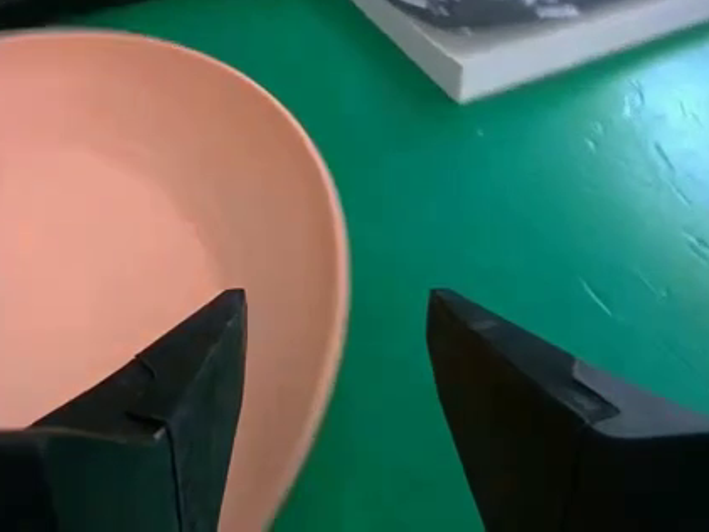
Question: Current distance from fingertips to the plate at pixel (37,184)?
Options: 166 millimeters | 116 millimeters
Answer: 166 millimeters

